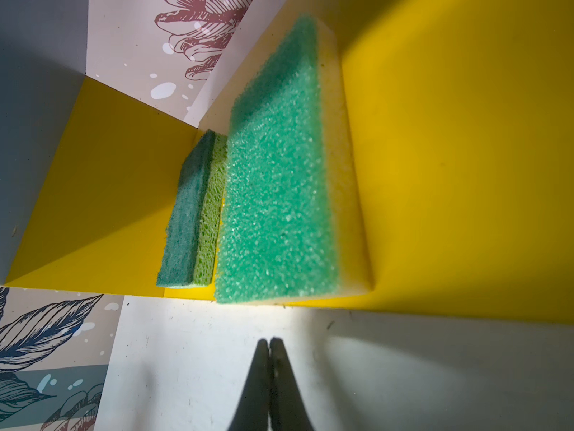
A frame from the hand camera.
How long would a straight line from pixel (x=432, y=36) to pixel (x=131, y=376) be in millimeters? -> 431 mm
Estimate the true distance between pixel (x=399, y=199) and pixel (x=510, y=77). (Unit: millimeters) -> That's roughly 37 mm.
Depth to pixel (x=510, y=77), please. (Unit: millimeters) -> 63 mm from the camera.
From this vantage point, how far off is pixel (x=399, y=199) in millimeters? -> I'd say 78 mm.
depth from camera for pixel (x=508, y=19)
(Unit: millimeters) -> I'd estimate 66 mm.
Given 110 mm, is pixel (x=470, y=405) nearer the camera than that? Answer yes or no. -> yes
I need to know which is nearer the camera, pixel (x=131, y=376) or pixel (x=432, y=36). -> Pretty sure it's pixel (x=432, y=36).
I'd like the distance from the camera to pixel (x=220, y=333). (Unit: millimeters) -> It's 164 mm away.
